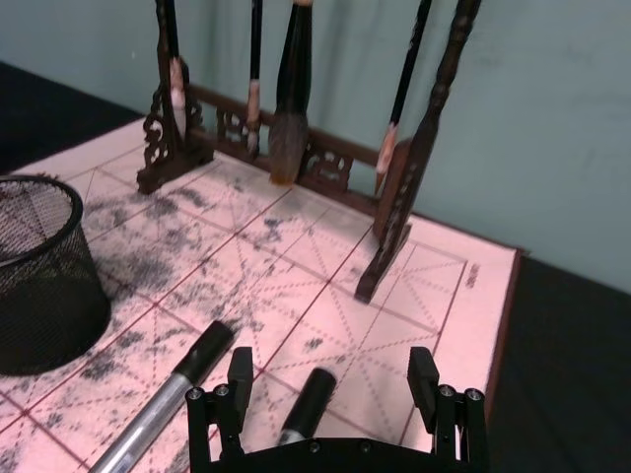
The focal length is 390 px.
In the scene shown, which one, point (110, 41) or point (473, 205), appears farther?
point (110, 41)

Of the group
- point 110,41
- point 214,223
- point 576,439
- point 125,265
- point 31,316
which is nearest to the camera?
point 31,316

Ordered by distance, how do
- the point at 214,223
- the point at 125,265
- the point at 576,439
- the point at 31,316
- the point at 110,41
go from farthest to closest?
the point at 110,41 > the point at 214,223 > the point at 125,265 > the point at 576,439 > the point at 31,316

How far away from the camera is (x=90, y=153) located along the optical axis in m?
0.45

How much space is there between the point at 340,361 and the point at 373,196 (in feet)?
0.47

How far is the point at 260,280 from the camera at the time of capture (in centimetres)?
32.8

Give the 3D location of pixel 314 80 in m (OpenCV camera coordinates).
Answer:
(-0.003, -0.169, 0.414)

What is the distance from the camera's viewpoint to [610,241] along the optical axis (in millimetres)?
365

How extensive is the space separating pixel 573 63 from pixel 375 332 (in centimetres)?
26.9

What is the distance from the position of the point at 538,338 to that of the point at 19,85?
2.349 feet

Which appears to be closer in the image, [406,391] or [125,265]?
[406,391]

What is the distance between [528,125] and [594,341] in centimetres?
19.2

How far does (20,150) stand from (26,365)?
1.010 ft

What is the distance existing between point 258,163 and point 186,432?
0.758ft

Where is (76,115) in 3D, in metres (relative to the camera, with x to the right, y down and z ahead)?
(-0.317, -0.161, 0.506)

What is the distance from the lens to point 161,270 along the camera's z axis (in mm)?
325

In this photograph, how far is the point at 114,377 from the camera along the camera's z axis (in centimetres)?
25.1

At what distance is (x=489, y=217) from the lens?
404 millimetres

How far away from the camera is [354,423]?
245 millimetres

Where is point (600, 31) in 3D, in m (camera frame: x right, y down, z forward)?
(0.216, -0.158, 0.292)

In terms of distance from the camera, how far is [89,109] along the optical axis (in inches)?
20.63

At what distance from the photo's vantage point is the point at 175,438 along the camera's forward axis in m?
0.23

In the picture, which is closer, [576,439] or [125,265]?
[576,439]
